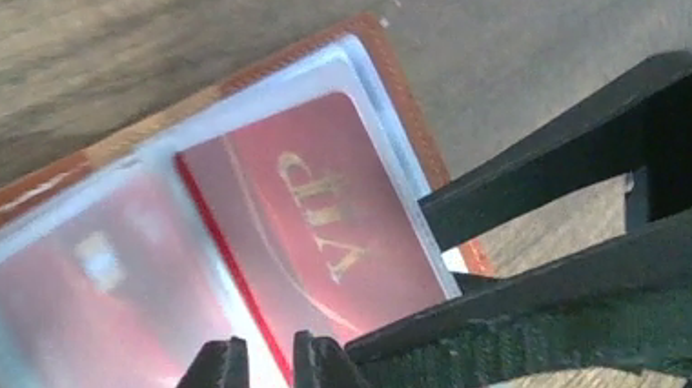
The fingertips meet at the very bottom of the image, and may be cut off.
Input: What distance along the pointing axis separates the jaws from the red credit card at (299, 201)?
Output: About 1.9 inches.
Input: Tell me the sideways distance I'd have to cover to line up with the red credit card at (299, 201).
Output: Right 0.2 inches.
